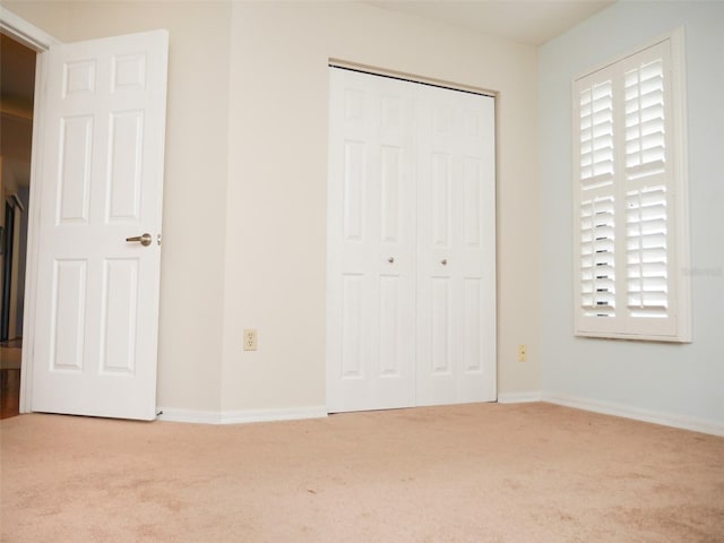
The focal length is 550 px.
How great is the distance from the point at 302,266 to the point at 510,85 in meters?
2.05

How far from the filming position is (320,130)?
129 inches

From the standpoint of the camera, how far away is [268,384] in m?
3.04

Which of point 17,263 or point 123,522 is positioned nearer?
point 123,522

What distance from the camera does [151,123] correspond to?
9.86ft

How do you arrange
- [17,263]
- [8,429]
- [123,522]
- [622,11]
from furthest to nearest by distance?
[17,263] → [622,11] → [8,429] → [123,522]

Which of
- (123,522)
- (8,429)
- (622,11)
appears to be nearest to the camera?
(123,522)

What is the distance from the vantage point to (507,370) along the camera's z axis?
12.3 ft

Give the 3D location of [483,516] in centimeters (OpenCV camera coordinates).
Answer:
(35, 70, 158)

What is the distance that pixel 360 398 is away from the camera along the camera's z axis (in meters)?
3.31

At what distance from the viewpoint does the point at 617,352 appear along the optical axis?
332cm

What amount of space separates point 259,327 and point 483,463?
144 cm

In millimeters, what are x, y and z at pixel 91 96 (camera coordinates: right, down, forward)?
(-1530, -987, 3105)

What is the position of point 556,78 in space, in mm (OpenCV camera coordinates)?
(1365, -1357, 3869)

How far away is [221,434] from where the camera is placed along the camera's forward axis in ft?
8.63

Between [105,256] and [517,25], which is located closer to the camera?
[105,256]

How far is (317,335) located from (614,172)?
204cm

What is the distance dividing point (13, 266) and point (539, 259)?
8312mm

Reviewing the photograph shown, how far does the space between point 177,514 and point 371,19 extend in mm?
3028

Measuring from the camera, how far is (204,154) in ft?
10.0

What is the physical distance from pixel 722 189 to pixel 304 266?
222 centimetres

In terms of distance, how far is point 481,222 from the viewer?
3.79 metres

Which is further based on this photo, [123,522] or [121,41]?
[121,41]
